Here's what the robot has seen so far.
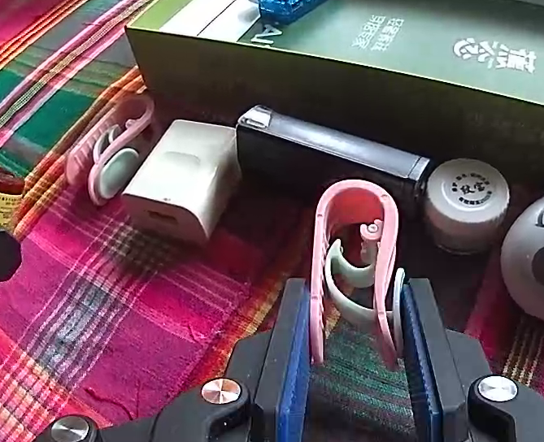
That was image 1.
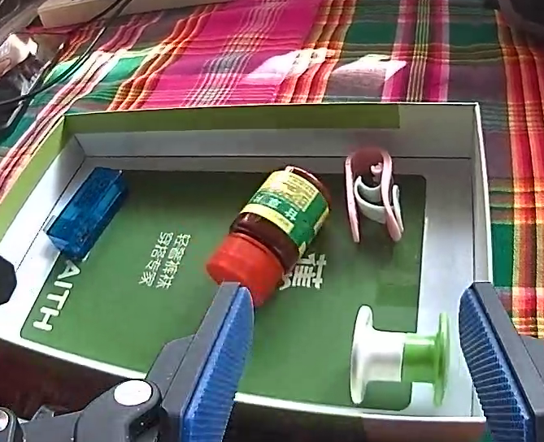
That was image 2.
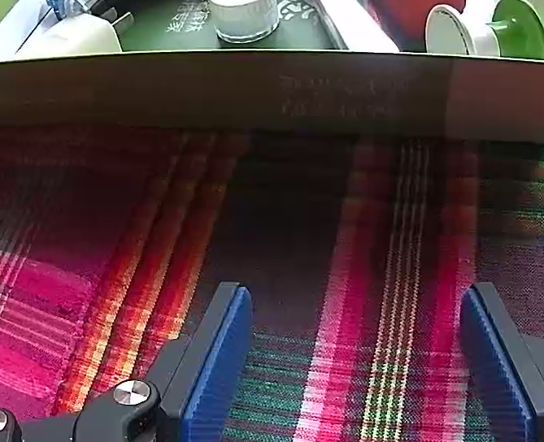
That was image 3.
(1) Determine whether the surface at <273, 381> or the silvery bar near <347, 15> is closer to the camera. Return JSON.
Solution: {"estimate": "surface at <273, 381>"}
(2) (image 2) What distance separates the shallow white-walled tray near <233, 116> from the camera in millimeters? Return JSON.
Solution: {"estimate_mm": 253}
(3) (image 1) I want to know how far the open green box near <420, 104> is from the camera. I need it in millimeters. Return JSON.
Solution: {"estimate_mm": 161}
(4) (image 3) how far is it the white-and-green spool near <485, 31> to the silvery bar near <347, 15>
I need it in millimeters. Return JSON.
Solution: {"estimate_mm": 59}
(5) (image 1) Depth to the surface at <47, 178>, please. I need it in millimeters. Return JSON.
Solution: {"estimate_mm": 210}
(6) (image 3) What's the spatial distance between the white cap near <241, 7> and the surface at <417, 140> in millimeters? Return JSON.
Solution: {"estimate_mm": 84}
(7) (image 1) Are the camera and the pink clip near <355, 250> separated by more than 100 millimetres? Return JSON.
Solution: {"estimate": true}
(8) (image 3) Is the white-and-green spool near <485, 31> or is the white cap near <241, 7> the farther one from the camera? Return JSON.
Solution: {"estimate": "white cap"}
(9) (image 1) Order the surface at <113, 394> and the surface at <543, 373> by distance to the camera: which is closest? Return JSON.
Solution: {"estimate": "surface at <543, 373>"}
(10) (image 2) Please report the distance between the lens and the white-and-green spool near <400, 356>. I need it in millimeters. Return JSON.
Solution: {"estimate_mm": 155}
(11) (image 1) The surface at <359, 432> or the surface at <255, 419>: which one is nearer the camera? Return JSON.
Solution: {"estimate": "surface at <255, 419>"}
